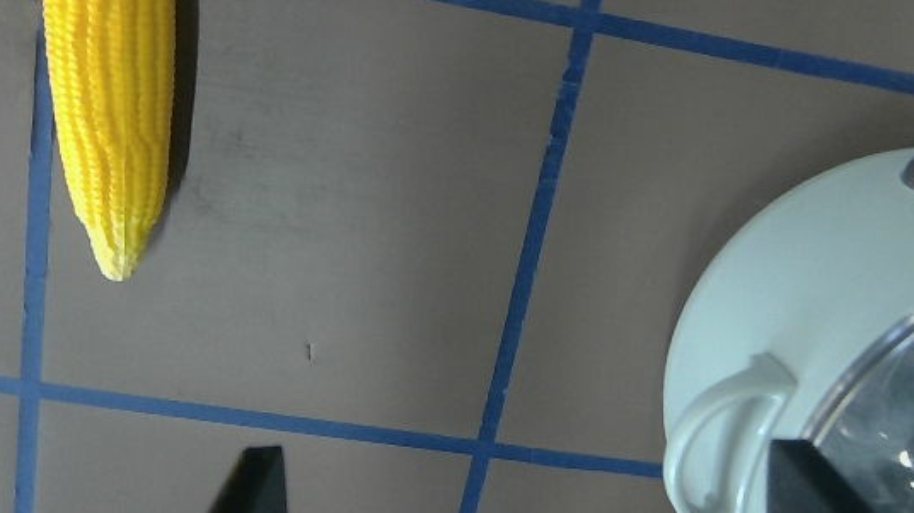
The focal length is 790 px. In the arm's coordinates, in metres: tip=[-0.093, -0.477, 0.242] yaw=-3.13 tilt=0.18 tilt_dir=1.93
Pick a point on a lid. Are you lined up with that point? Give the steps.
Lid: pixel (906, 426)
Going straight down, the gripper lands at: (453, 164)
Error right in the image ≈ 0.227 m
Error up in the image ≈ -0.135 m
Image right, in the arm's axes = (cos(yaw), sin(yaw)) = (cos(-3.13), sin(-3.13)) = (-1.000, -0.012)
Image up, in the arm's axes = (-sin(yaw), cos(yaw)) = (0.012, -1.000)
Move = error right × image right + error up × image up = 0.227 × (-1.000, -0.012) + (-0.135) × (0.012, -1.000) = (-0.229, 0.132) m
New position = tip + move = (-0.093, -0.477) + (-0.229, 0.132) = (-0.322, -0.345) m
Length of the move = √((-0.229)² + 0.132²) = 0.264 m
Lined up (within 0.02 m)? 0.264 ≥ 0.02, so no
